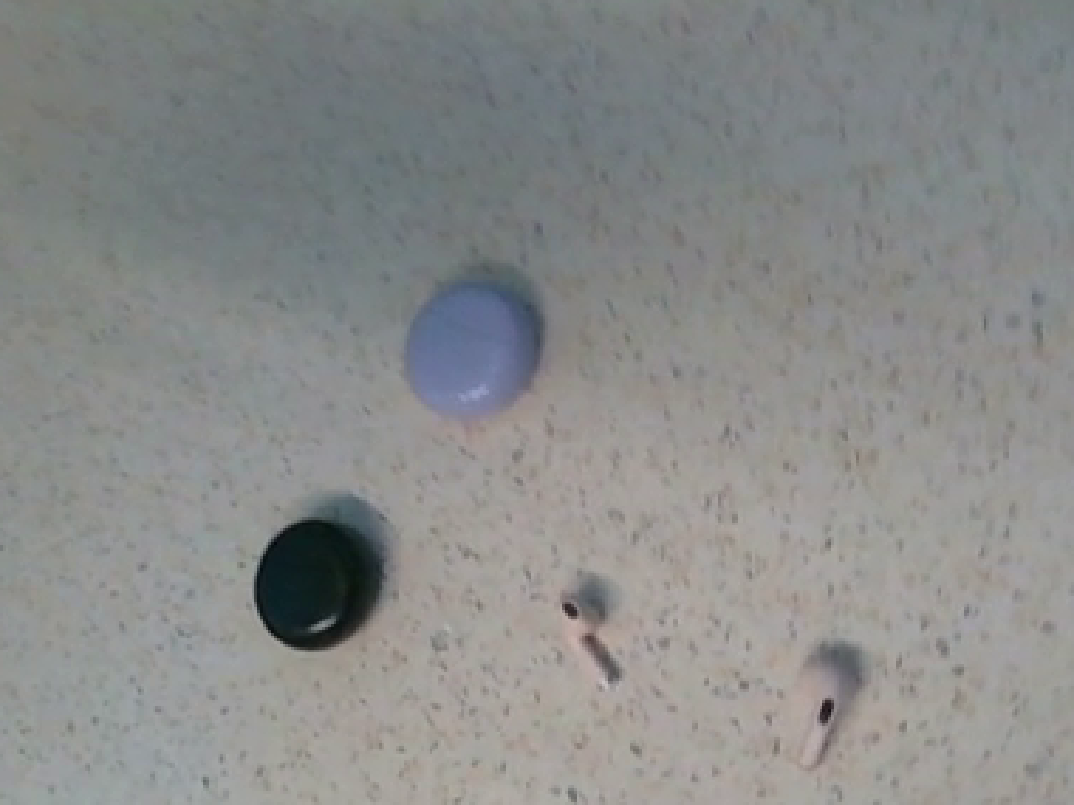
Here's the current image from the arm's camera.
Q1. Which half of the photo should I crop off to keep the closed black round case near <315, 583>, left or right?
A1. right

Q2. Swinging the camera to the left, is the closed black round case near <315, 583> lost from view earlier or later than the middle of the current shot?
A2. later

